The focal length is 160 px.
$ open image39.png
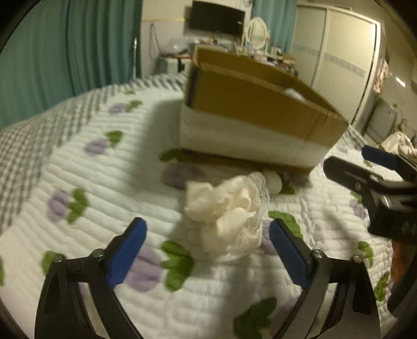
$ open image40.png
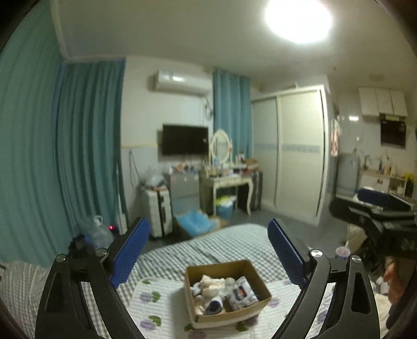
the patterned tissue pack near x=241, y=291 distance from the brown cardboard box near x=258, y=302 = 8.0 centimeters
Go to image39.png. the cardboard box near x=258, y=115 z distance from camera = 13.6 centimeters
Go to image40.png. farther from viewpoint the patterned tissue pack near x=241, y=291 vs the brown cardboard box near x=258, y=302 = the patterned tissue pack
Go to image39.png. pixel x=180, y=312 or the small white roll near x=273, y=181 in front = pixel x=180, y=312
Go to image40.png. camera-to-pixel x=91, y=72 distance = 140.5 centimeters
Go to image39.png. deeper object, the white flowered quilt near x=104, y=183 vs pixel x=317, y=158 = pixel x=317, y=158
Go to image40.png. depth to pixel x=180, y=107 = 217.2 centimeters
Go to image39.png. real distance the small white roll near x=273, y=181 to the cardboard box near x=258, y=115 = 7.9 centimeters
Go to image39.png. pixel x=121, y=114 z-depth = 23.8 centimeters
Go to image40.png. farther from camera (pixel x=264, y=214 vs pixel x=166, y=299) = pixel x=264, y=214
